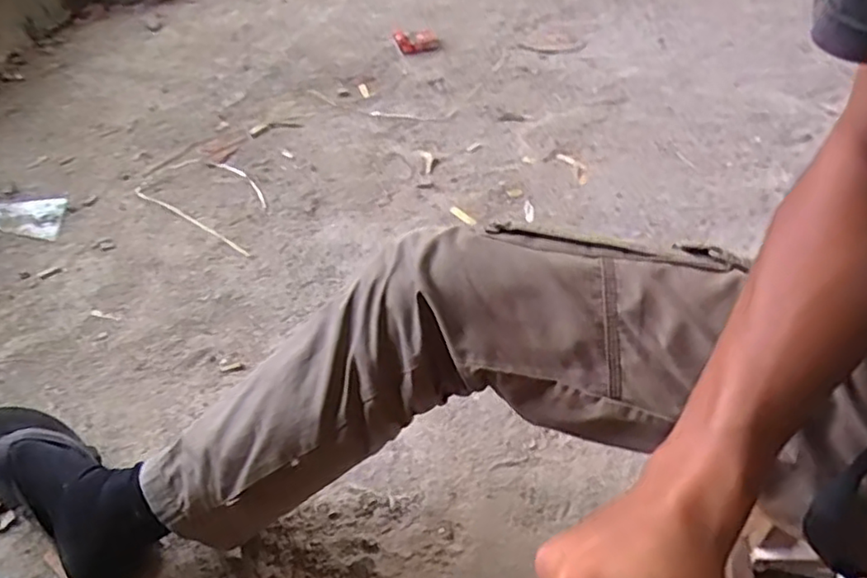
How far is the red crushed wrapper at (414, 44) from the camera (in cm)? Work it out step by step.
Edges: (393, 41), (441, 41)
Real span ≈ 11.2 cm
Apparent span = 441 - 393 = 48 px
Focal length ≈ 640 px
Distance = focal length × real span / apparent span = 640 × 11.2 / 48 = 149.3 cm
